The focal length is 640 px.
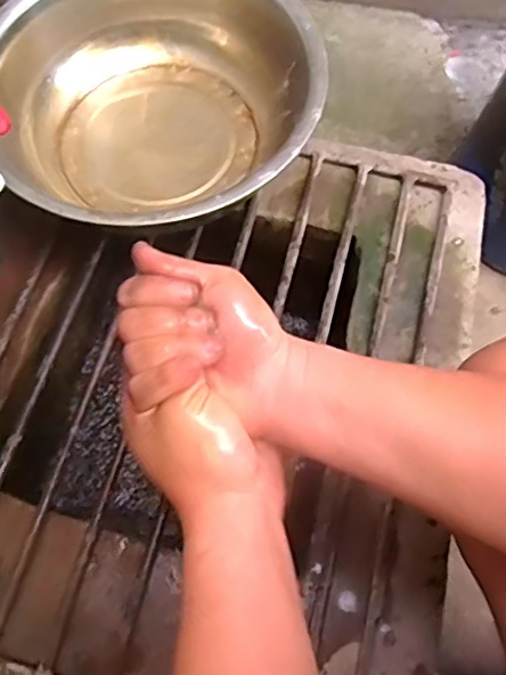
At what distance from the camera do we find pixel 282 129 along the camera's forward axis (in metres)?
0.772

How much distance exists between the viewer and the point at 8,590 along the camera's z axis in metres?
0.600

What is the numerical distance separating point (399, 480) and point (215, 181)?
0.478m

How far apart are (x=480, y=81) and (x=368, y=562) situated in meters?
0.874

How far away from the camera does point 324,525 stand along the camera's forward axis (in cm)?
61.1

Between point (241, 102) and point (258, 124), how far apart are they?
0.052 meters

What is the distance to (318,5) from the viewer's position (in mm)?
1076

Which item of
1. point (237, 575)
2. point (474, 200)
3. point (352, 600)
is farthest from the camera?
point (474, 200)

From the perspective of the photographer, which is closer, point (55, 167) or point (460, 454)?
point (460, 454)

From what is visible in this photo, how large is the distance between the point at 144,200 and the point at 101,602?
16.97 inches

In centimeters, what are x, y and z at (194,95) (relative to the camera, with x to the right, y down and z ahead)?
(-7.5, -31.1, 81.2)

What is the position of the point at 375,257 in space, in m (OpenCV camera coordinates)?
(0.141, -0.093, 0.743)

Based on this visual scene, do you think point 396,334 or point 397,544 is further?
point 396,334

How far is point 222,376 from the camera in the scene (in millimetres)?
412

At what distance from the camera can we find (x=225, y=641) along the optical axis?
0.340m

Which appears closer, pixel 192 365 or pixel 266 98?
pixel 192 365

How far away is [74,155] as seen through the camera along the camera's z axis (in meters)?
0.776

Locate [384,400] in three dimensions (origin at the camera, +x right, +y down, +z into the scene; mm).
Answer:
(77, 37, 382)

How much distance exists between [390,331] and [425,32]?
0.691 meters

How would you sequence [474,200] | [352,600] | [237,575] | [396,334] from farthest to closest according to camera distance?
[474,200], [396,334], [352,600], [237,575]

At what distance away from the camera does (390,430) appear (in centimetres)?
38.0

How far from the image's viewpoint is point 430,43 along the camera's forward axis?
3.630 feet
